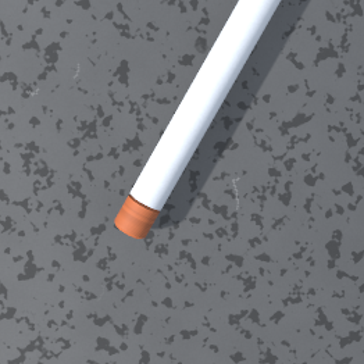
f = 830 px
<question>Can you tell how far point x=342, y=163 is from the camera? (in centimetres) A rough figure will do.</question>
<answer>29 cm</answer>
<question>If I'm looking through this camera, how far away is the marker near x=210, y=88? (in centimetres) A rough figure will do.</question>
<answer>27 cm</answer>
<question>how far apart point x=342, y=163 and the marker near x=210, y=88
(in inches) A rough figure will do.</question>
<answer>2 in</answer>
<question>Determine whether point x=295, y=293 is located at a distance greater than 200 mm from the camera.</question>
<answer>Yes</answer>
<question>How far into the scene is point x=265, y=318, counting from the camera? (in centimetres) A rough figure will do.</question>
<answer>30 cm</answer>
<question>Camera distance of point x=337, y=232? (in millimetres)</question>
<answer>293 mm</answer>
